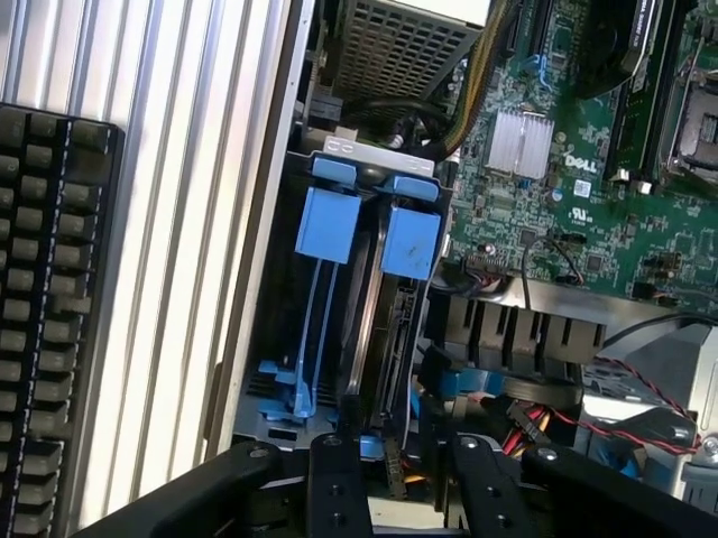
How much is the distance from the disk @ x=394, y=325 to the motherboard @ x=582, y=192?
Answer:
23.2 centimeters.
What is the depth value of the disk @ x=394, y=325?
Answer:
18.4 centimeters.
Where along the depth axis is the motherboard @ x=582, y=192, counting from the camera?
Answer:
33.4 centimeters.
Let me know the depth of pixel x=22, y=395.
Answer:
27.8 centimeters.
Distance of pixel x=521, y=151 relative to pixel x=636, y=506?
Answer:
27.6 centimeters.
How far does pixel x=91, y=215 lie from the point of view of this shot?
Answer:
28.1 centimeters.
Need depth of pixel x=514, y=229 from the camera.
Answer:
32.9 centimeters.
How far apart are pixel x=22, y=395 and pixel x=708, y=178 in real space, point to point?
Answer:
51.1 centimeters.
